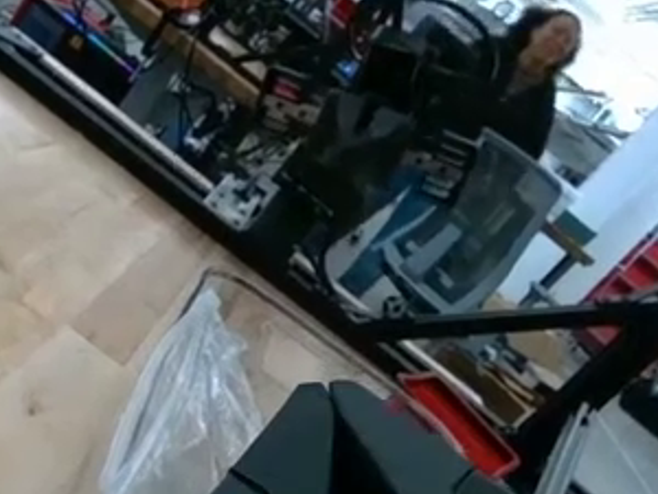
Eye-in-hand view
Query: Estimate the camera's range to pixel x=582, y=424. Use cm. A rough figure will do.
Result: 76 centimeters
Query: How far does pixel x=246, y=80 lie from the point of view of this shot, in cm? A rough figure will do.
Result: 221 centimeters
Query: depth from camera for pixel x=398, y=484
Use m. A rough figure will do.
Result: 0.07 meters
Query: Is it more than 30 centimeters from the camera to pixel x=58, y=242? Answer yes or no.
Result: Yes
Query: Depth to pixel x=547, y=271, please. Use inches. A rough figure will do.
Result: 156 inches
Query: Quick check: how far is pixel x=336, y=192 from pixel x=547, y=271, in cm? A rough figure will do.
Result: 344 centimeters
